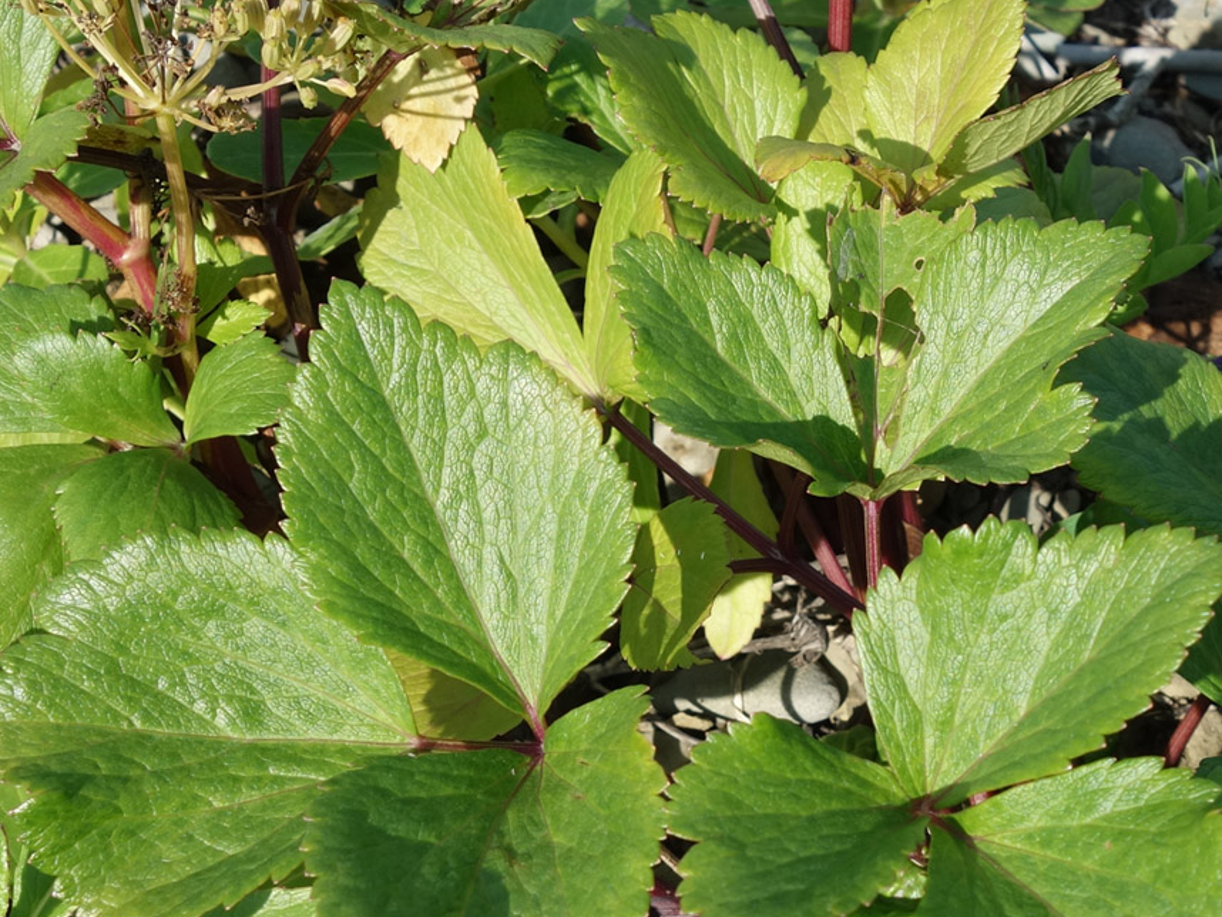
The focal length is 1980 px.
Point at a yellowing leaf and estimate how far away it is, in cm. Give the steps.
Location: (425, 106)
Edges: (408, 157), (445, 50)
Size in the image = √((445 - 408)² + (157 - 50)²) = 113 px
Real size ≈ 2.5 cm
Distance from the camera = focal length · real size / size in the image = 1980 · 2.5 / 113 = 43.8 cm
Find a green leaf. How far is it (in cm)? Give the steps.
Location: (180, 721)
Edges: (17, 836), (324, 617)
Size in the image = √((324 - 17)² + (836 - 617)²) = 377 px
Real size ≈ 6.7 cm
Distance from the camera = focal length · real size / size in the image = 1980 · 6.7 / 377 = 35.2 cm
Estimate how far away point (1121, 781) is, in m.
0.330
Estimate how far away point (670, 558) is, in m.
0.402
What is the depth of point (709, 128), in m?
0.418
